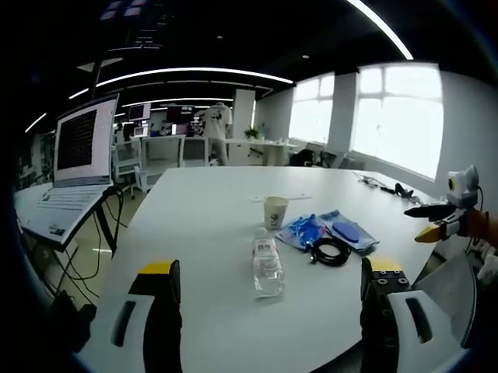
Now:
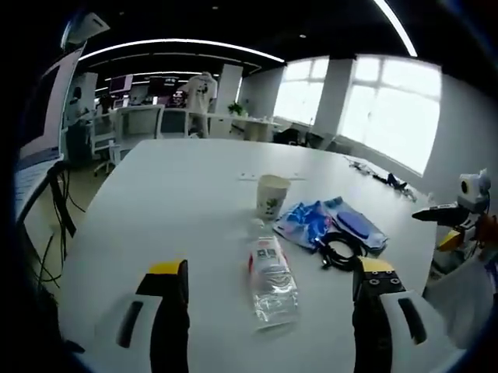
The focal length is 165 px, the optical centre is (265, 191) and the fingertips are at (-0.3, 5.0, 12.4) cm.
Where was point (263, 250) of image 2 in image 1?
[261, 245]
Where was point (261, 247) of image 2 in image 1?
[260, 243]
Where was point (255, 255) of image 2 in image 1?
[256, 249]
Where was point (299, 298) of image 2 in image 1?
[288, 281]
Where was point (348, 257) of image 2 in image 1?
[334, 255]
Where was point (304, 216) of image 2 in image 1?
[300, 226]
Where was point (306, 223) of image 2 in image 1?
[301, 231]
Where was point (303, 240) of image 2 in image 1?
[297, 243]
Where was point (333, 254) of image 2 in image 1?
[320, 253]
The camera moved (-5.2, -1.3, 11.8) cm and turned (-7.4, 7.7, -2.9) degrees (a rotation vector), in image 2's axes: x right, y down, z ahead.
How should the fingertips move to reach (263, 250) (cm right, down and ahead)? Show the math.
Match in image 1: (261, 245)
Lens distortion: small
With the camera's turn undone = (261, 245) rotated by (7.4, -7.7, 2.9) degrees = (237, 222)
Parallax in y = 222 − 250 = -28 px
Pixels from centre = 222 − 191 = 31 px
Depth = (focal length × move down − pixels from centre × move ahead) ÷ parallax = (165 × (-1.3) − 31 × 11.8) ÷ (-28) = (-214.5 − 365.8) ÷ (-28) = -580.3 ÷ (-28) = 20.7 cm
Right of the camera ≈ -0.3 cm
Down from the camera ≈ 7.6 cm
Offset = (right, down, depth) − fingertips = (-0.3, 7.6, 20.7) − (-0.3, 5.0, 12.4) = (0.0, 2.6, 8.3) cm
Between the fingers? no
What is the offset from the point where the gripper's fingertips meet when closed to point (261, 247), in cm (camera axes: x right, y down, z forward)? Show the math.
Match in image 1: (260, 243)
Lens distortion: small
With the camera's turn undone = (260, 243) rotated by (7.4, -7.7, 2.9) degrees = (236, 220)
Parallax in y = 220 − 247 = -27 px
Pixels from centre = 220 − 191 = 29 px
Depth = (focal length × move down − pixels from centre × move ahead) ÷ parallax = (165 × (-1.3) − 29 × 11.8) ÷ (-27) = (-214.5 − 342.2) ÷ (-27) = -556.7 ÷ (-27) = 20.6 cm
Right of the camera ≈ -0.5 cm
Down from the camera ≈ 7.2 cm
Offset = (right, down, depth) − fingertips = (-0.5, 7.2, 20.6) − (-0.3, 5.0, 12.4) = (-0.2, 2.2, 8.2) cm
Between the fingers? no
